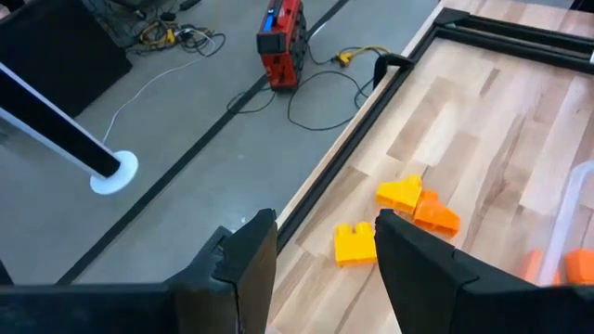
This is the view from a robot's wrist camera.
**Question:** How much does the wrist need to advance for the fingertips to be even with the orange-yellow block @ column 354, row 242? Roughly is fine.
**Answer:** The orange-yellow block @ column 354, row 242 is 0.29 metres ahead.

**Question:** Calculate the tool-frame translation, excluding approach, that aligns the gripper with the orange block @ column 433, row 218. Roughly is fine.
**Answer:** To center the orange block @ column 433, row 218 on the tool axis, the gripper moves 0.19 metres to the right and 0.16 metres down.

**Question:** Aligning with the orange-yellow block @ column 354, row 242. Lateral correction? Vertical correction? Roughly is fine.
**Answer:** Shift it 0.07 metres to the right and 0.20 metres down.

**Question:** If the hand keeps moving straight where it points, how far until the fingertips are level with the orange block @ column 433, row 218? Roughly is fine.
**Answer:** About 0.30 metres, forward only.

